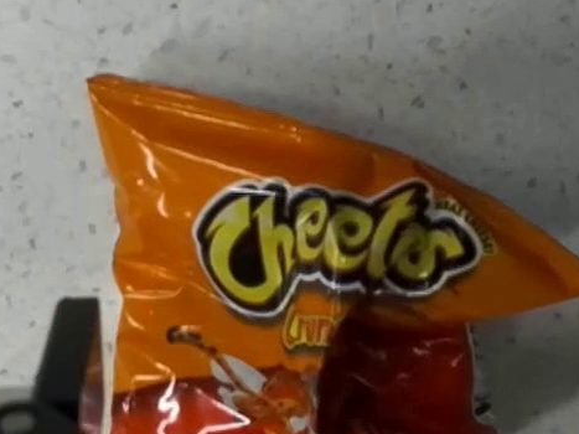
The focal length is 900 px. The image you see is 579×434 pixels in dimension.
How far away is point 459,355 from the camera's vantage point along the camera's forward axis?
0.225 metres

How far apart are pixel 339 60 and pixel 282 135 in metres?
0.042

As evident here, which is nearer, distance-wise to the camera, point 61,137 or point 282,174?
point 282,174

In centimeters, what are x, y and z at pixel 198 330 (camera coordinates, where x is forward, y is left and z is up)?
(21.6, 2.2, -2.7)

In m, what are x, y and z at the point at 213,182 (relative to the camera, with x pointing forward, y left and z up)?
(0.206, 0.018, 0.008)

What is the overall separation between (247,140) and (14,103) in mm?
67

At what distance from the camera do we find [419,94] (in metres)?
0.241

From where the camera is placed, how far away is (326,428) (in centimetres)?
21.5

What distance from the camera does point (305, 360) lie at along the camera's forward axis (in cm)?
20.2

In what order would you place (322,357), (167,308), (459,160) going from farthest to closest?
(459,160)
(167,308)
(322,357)

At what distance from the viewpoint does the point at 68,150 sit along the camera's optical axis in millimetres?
233

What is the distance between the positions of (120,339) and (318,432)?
54 millimetres

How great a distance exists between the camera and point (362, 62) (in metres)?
0.237

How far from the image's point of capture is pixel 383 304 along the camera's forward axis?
0.208 meters

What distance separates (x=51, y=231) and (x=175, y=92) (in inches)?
2.24

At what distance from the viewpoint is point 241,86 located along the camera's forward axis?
0.235 metres

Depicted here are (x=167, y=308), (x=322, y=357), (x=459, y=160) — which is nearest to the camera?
(x=322, y=357)

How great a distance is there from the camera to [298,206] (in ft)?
0.660

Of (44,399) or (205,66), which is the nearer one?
(44,399)

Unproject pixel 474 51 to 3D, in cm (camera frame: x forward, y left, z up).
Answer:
(24.0, -4.6, 4.2)

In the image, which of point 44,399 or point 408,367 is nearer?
point 44,399

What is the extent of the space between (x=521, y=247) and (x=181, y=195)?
0.248ft

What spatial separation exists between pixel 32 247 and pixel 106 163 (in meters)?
0.040
